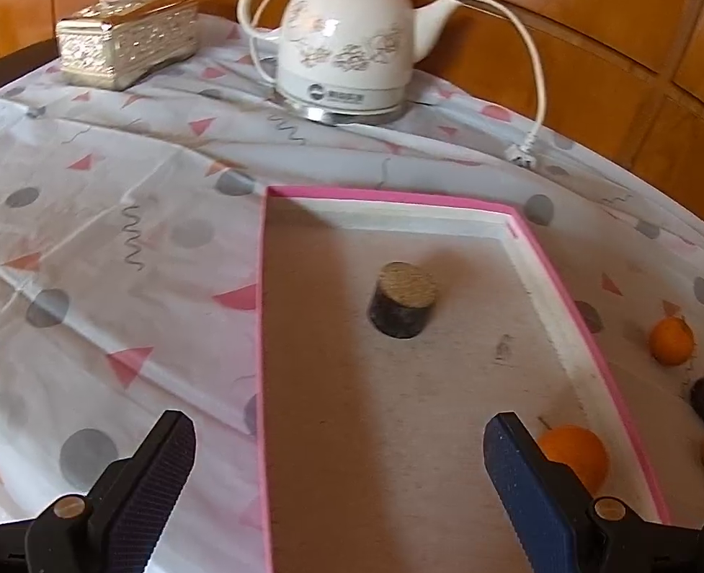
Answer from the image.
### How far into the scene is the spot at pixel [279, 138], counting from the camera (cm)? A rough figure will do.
38

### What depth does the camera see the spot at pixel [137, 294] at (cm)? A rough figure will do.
24

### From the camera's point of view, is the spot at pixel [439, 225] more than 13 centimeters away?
yes

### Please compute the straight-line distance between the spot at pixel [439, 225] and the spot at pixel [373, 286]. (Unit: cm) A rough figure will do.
8

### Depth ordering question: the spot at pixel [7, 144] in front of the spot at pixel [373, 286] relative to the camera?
no

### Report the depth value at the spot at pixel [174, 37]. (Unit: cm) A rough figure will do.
48

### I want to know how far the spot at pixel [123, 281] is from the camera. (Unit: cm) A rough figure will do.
24

